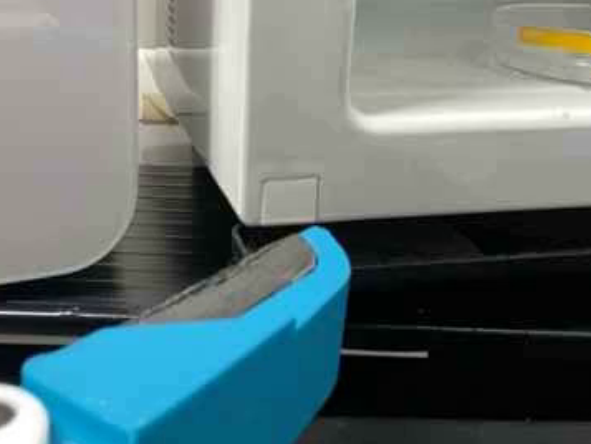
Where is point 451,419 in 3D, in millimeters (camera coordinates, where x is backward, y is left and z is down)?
(-226, -44, 56)

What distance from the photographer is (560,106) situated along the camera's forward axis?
254mm

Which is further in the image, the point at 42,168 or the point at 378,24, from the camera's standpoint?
the point at 378,24

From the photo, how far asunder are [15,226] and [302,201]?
0.10 metres

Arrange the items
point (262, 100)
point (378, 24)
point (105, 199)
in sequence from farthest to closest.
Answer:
point (378, 24) > point (105, 199) > point (262, 100)

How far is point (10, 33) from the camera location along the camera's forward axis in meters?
0.22

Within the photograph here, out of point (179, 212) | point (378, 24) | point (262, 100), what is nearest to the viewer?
point (262, 100)

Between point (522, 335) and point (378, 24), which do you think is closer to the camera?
point (522, 335)

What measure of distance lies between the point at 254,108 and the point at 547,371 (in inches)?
5.73

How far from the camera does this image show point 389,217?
0.24 meters

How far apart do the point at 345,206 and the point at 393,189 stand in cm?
1.6

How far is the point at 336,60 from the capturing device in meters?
0.21

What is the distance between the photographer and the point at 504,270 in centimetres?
26.4

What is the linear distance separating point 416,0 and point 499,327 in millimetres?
288

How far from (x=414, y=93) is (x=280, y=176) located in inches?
2.61

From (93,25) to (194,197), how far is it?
0.14 m

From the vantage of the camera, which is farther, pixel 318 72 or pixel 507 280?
pixel 507 280

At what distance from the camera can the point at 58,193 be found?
25.1cm

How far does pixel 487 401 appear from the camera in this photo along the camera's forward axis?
0.890ft

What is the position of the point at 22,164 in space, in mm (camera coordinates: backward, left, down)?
(-243, 91, -19)

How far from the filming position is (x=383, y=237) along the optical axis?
26.5 cm

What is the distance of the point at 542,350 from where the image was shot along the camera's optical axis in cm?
27.7

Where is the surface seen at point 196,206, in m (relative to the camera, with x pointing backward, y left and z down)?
(-0.347, 0.046, -0.007)
